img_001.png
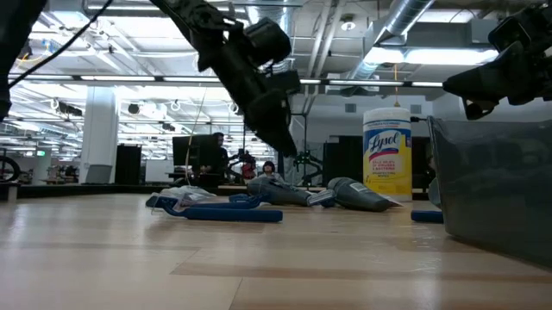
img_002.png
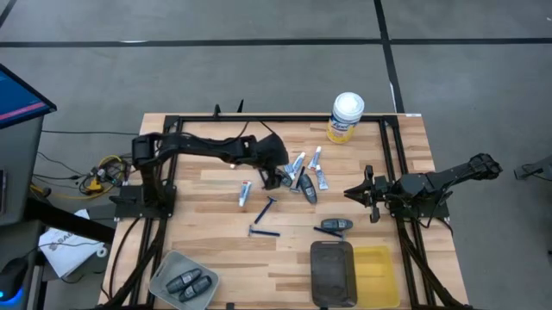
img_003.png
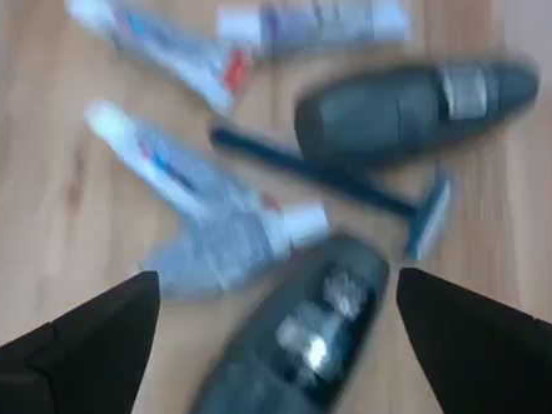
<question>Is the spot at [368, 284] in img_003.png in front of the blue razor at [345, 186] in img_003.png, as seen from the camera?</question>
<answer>yes</answer>
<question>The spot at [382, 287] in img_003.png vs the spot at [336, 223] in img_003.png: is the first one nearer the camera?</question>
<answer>yes</answer>
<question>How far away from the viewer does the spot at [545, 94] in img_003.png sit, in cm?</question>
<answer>Looks like 21.4 centimetres.</answer>
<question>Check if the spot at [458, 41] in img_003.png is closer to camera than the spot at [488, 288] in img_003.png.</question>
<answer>no</answer>
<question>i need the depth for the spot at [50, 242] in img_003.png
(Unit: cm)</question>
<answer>Maybe 19.2 centimetres.</answer>
